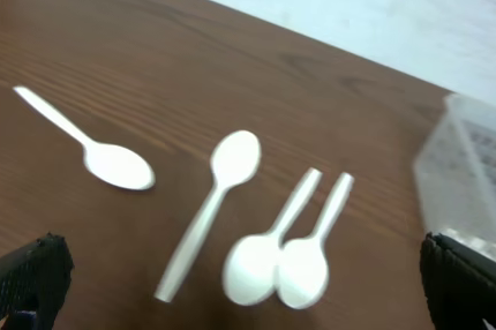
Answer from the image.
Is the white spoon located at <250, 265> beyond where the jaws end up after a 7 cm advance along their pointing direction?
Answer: Yep
